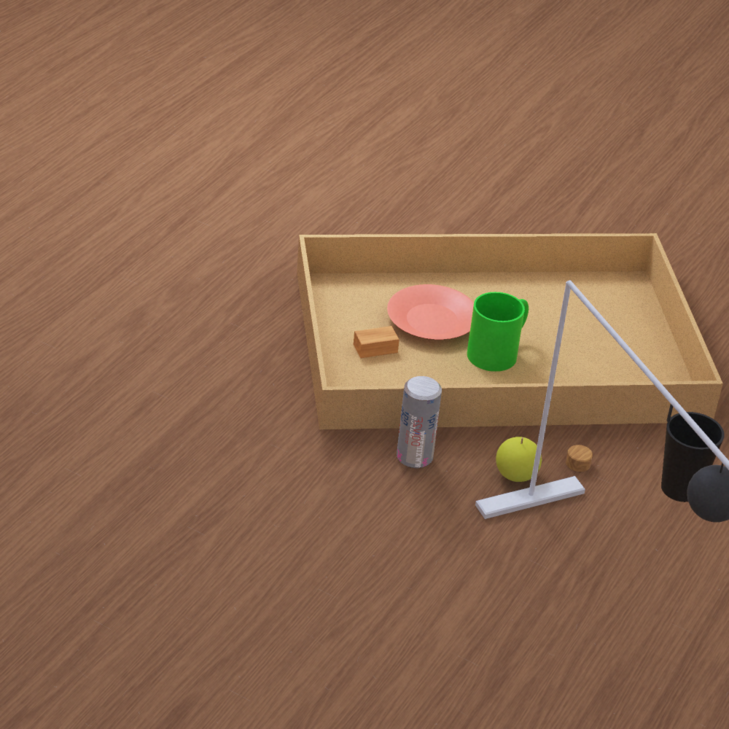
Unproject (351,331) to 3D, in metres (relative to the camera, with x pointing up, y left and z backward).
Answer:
(0.052, 0.021, -2.712)

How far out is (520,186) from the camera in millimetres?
3094

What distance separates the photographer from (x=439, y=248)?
2.826m

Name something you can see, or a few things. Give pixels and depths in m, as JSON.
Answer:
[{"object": "can", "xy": [418, 421], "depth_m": 2.411}, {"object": "cup", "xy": [687, 453], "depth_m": 2.012}]

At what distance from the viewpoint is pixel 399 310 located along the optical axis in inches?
108.08

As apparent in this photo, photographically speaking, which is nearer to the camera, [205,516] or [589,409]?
[205,516]

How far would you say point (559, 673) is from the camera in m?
2.180

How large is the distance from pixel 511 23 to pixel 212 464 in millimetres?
1533

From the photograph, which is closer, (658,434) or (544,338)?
(658,434)

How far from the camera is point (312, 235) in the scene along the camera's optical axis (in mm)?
2787

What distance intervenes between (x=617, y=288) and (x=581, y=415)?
37.2 centimetres

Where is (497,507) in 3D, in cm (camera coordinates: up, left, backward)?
(-19.9, -18.6, -240.0)

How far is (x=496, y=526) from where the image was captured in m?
2.385

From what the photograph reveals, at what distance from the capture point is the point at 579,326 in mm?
2767

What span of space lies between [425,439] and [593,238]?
60.0 centimetres

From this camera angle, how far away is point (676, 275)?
2.906 metres

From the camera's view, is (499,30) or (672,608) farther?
(499,30)

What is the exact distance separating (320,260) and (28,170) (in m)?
0.583
